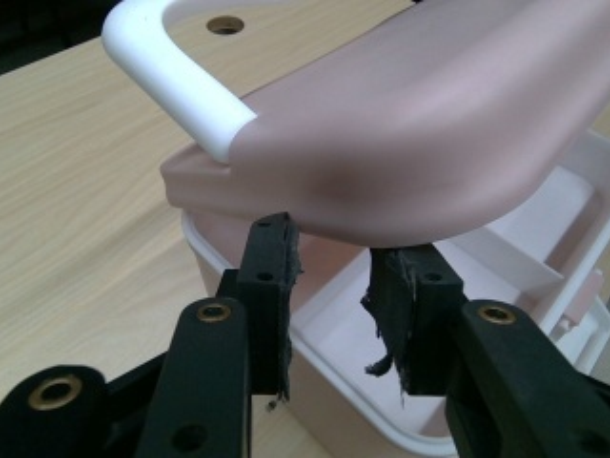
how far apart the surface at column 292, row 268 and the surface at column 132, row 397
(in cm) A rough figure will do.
Approx. 4 cm.

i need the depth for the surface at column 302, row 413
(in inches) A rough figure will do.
Approx. 10 in.

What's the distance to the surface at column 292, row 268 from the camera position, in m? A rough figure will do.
Approx. 0.09 m.

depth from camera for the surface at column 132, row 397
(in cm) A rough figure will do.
Approx. 6 cm.

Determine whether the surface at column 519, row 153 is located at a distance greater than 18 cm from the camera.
No.

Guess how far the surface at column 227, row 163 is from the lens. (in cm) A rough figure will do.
Approx. 14 cm.

